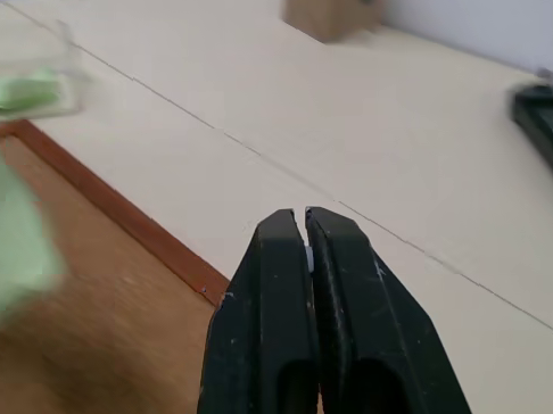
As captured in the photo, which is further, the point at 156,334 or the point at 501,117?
the point at 501,117

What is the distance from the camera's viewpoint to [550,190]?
375mm

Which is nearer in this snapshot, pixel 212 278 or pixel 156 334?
pixel 156 334

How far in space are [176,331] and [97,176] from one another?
139 millimetres

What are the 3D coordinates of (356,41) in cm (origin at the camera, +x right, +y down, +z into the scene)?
(10.9, -22.6, 60.2)

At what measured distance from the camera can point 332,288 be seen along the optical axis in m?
0.069

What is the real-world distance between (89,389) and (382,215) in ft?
0.730

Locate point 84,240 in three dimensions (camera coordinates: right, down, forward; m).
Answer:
(-0.116, 0.020, 0.266)

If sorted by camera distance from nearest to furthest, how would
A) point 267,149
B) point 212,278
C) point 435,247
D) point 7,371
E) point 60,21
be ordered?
point 7,371 → point 212,278 → point 435,247 → point 267,149 → point 60,21

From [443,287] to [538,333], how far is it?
2.18 inches

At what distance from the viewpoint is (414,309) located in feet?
0.230

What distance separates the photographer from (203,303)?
0.242 meters

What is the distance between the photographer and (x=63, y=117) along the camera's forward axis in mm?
386

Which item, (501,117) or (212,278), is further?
(501,117)

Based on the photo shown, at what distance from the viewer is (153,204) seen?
0.316 metres

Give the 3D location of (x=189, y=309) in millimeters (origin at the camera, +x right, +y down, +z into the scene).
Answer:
(-46, 54, 238)

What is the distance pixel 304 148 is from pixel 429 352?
0.335 meters

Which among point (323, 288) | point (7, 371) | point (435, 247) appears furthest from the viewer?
point (435, 247)

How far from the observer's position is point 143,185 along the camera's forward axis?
1.079 ft

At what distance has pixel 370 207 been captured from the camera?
0.338 meters

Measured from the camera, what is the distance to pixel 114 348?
215 mm

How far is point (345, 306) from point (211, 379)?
0.070 feet

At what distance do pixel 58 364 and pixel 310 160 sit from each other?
9.56 inches
